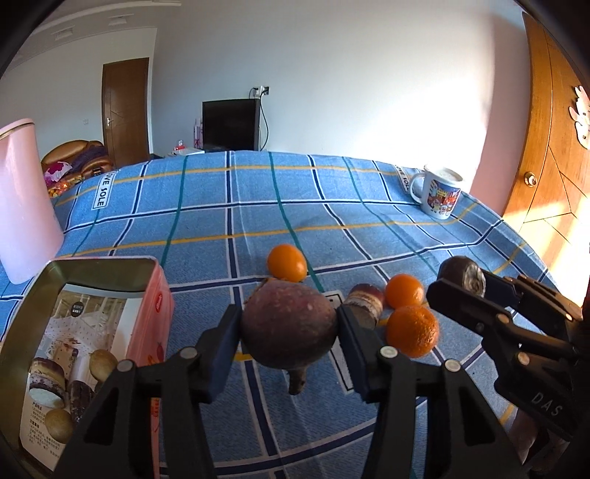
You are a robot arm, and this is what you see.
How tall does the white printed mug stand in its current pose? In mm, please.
89 millimetres
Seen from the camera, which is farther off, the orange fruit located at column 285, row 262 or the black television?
The black television
